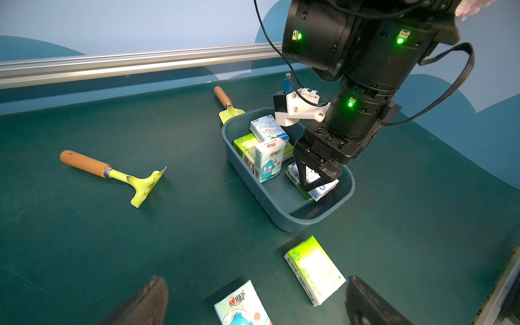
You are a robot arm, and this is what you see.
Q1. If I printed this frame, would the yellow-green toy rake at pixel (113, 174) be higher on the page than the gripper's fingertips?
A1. yes

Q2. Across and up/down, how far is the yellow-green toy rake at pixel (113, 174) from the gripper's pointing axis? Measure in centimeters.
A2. 23.6 left / 4.6 down

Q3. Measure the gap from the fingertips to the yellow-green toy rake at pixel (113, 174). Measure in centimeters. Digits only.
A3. 31.6

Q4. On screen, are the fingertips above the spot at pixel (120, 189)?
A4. no

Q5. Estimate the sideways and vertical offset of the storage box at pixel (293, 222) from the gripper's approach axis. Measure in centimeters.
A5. 5.3 right / 9.1 down

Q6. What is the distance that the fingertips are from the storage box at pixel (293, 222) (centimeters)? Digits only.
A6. 17.8

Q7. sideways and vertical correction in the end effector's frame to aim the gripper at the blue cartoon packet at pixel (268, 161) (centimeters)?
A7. 2.1 right / 3.8 down

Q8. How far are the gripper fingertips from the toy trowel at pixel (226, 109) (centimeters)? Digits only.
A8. 40.2

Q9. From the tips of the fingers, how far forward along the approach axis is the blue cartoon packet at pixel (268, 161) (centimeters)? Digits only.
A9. 23.0

